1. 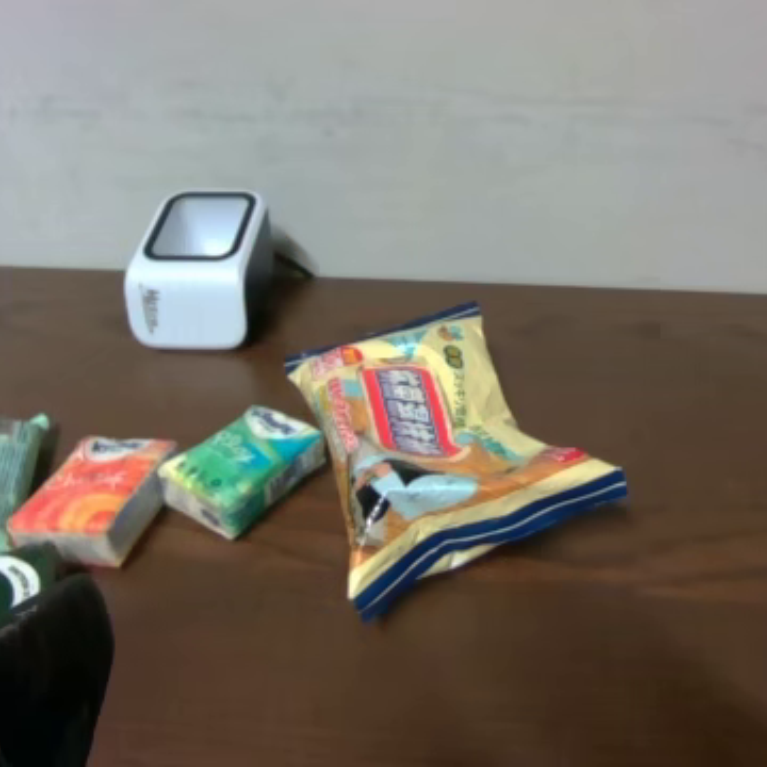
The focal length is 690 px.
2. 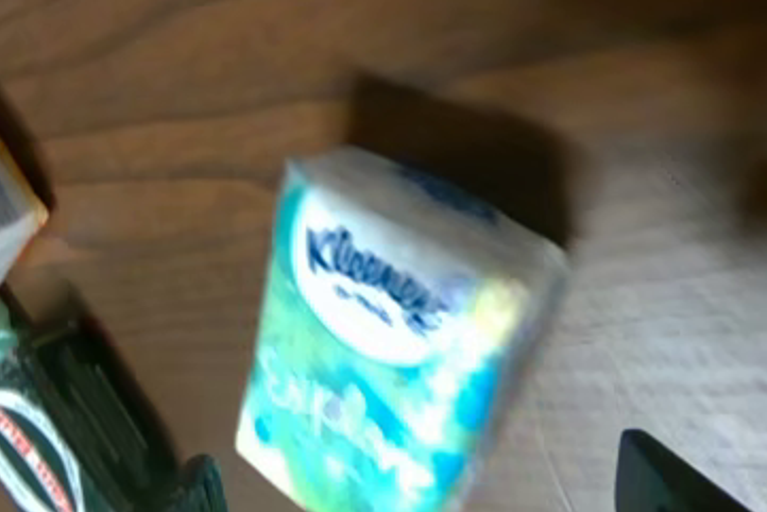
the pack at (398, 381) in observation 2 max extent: 0.07m
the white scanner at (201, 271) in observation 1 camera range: 0.48m
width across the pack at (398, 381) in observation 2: 0.05m
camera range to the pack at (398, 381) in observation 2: 0.12m
